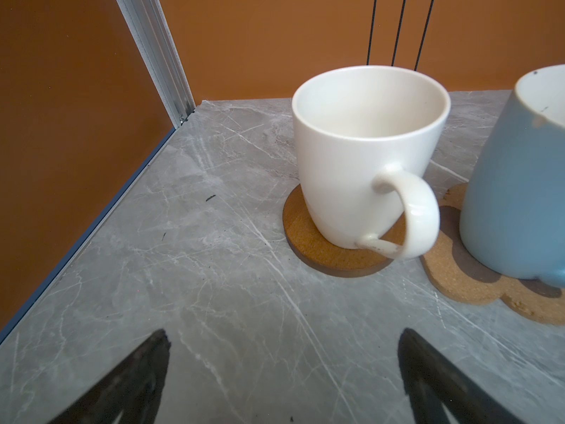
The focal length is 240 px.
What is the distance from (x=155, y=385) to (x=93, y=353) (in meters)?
0.13

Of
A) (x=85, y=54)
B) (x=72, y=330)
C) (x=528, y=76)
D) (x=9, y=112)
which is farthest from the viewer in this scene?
(x=85, y=54)

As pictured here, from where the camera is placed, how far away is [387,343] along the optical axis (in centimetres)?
15.5

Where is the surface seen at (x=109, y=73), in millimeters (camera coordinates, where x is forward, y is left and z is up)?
(326, 238, 179)

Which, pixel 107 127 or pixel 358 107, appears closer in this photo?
pixel 358 107

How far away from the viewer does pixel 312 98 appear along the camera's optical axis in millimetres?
153

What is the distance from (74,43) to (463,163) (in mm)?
465

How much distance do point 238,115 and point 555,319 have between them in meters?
0.40

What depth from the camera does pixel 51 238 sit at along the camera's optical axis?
0.26 m

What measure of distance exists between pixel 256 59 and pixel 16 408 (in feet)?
1.48

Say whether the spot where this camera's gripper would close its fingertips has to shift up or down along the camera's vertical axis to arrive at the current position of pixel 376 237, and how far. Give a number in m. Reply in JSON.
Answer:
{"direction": "up", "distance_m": 0.033}

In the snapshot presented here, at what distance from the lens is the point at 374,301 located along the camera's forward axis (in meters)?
0.17

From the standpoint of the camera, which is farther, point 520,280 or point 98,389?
point 520,280

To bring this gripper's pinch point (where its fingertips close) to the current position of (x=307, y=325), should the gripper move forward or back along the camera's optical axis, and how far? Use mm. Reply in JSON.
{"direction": "forward", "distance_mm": 73}

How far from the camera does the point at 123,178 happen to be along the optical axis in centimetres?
35.4

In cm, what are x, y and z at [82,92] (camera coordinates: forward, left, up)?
(29.2, 24.6, 13.8)

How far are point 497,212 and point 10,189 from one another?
1.299 feet

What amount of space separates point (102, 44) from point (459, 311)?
0.48 m

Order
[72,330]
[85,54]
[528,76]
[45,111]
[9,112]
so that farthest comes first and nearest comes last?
1. [85,54]
2. [45,111]
3. [9,112]
4. [72,330]
5. [528,76]

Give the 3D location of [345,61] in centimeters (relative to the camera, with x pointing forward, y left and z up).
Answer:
(37.8, -10.1, 22.7)

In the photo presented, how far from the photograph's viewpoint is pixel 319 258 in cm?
18.8

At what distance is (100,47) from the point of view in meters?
0.31

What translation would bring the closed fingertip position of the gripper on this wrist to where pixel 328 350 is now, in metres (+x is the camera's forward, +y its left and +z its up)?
(0.061, -0.030, -0.035)

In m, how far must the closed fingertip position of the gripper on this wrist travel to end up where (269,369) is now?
0.07

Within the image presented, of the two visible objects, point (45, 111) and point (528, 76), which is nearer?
point (528, 76)

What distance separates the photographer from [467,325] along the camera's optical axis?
15.6 cm

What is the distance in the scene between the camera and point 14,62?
0.23 meters
